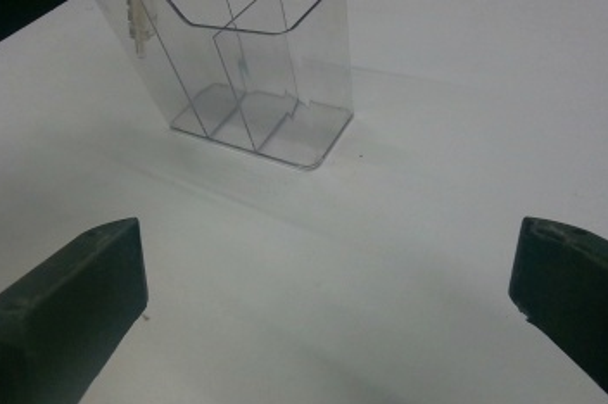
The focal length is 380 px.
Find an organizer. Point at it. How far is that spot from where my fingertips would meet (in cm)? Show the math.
Where the fingertips would meet: pixel (321, 228), depth ≈ 11.2 cm
Organizer: pixel (242, 61), depth ≈ 18.0 cm
Ahead = object depth − fingertip depth = 18.0 − 11.2 = 6.8 cm
Right of the fingertips ≈ -3.2 cm
Down from the fingertips ≈ -7.6 cm
Straight-line distance = √(ahead² + right² + down²) = √(6.8² + (-3.2)² + (-7.6)²) = 10.7 cm
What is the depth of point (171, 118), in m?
0.263
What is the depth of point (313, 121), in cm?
20.2
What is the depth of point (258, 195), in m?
0.220
